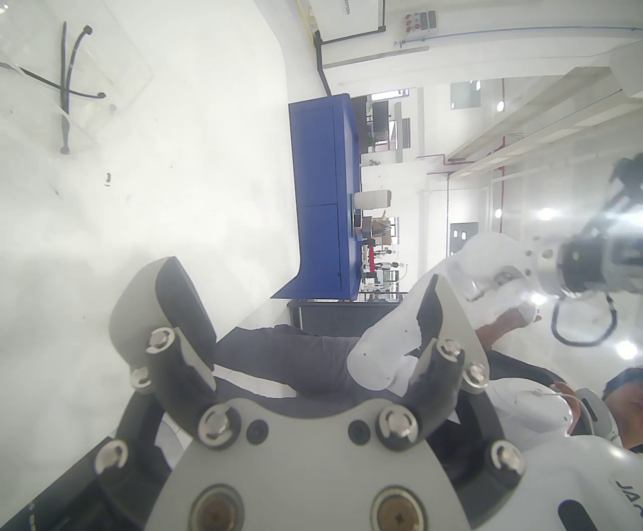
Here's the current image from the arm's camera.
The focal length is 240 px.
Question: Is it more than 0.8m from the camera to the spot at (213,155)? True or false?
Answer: False.

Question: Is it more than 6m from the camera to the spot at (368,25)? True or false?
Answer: False.

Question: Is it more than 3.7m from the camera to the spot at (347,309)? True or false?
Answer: False.

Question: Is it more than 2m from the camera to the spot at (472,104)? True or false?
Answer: True.

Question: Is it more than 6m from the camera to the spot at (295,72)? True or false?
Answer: False.

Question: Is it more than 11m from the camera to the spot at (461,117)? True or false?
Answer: False.

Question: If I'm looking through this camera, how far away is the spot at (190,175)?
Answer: 0.29m.

